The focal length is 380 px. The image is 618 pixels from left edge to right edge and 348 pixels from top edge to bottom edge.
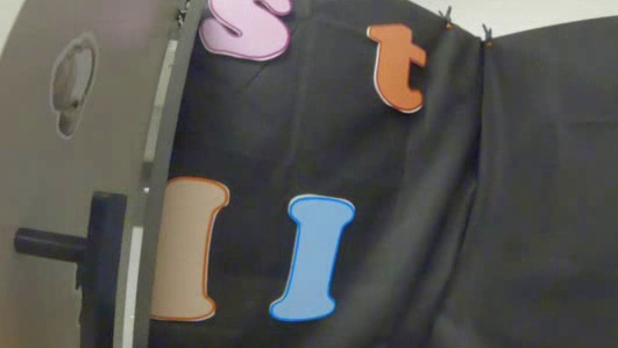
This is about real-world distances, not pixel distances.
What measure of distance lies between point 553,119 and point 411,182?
1.531 ft

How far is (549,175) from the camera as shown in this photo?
82.5 cm

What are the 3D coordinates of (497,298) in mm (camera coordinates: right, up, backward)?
(505, -338, -831)

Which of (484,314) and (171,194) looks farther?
(484,314)

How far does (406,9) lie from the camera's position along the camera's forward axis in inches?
39.58

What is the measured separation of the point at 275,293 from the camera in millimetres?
755

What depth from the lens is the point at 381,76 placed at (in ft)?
2.972

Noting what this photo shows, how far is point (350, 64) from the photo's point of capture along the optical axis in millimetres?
870

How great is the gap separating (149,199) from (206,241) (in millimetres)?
417

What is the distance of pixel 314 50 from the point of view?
32.64 inches

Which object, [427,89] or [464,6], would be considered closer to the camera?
[427,89]

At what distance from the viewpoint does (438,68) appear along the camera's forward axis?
1007mm

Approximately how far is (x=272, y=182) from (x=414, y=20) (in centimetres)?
72.2

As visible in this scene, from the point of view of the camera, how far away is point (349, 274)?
2.751 feet

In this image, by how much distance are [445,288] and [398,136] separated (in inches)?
18.83

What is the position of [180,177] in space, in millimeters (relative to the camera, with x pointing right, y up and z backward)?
(-245, -4, -688)

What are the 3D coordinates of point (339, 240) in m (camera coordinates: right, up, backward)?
(0.070, -0.167, -0.825)

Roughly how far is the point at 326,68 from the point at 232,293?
1.989ft

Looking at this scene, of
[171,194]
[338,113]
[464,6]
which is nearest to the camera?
[171,194]

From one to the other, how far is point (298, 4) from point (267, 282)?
2.427 feet

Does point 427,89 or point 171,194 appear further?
point 427,89

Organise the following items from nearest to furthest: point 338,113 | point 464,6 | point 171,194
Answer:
point 171,194, point 338,113, point 464,6

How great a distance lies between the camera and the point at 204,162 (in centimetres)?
70.9
